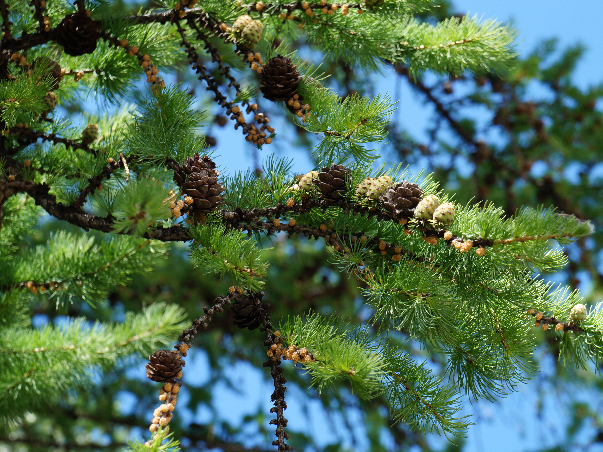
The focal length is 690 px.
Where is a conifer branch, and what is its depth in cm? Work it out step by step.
Position in the image: (212, 83)
Opposite edges: (173, 19), (247, 132)
Size in the image = √((247 - 173)² + (132 - 19)²) = 135 px
Actual size ≈ 8.0 cm
Depth = focal length × actual size / size in the image = 690 × 8.0 / 135 = 40.9 cm
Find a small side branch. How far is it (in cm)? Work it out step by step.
Position in the image: (50, 137)
Opposite edges: (10, 130), (99, 151)
Size in the image = √((99 - 10)² + (151 - 130)²) = 91 px
Actual size ≈ 5.8 cm
Depth = focal length × actual size / size in the image = 690 × 5.8 / 91 = 44.0 cm
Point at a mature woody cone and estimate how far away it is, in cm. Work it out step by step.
Position in the image: (200, 181)
Opposite edges: (186, 159), (215, 206)
Size in the image = √((215 - 186)² + (206 - 159)²) = 55 px
Actual size ≈ 2.8 cm
Depth = focal length × actual size / size in the image = 690 × 2.8 / 55 = 35.1 cm
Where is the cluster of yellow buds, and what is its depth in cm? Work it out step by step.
Position in the image: (165, 406)
Opposite edges: (154, 432), (174, 383)
Size in the image = √((174 - 154)² + (432 - 383)²) = 53 px
Actual size ≈ 2.6 cm
Depth = focal length × actual size / size in the image = 690 × 2.6 / 53 = 33.8 cm
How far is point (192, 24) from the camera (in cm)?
43.2
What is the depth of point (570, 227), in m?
0.309
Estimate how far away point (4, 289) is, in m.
0.494
